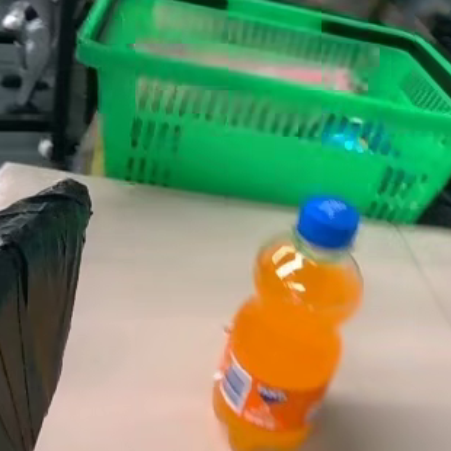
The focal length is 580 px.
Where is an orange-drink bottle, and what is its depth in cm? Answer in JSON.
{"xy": [281, 357], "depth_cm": 29.5}
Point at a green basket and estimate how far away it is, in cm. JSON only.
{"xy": [191, 122], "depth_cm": 54.1}
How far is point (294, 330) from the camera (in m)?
0.29
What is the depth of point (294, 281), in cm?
28.8
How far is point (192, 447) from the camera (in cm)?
31.9
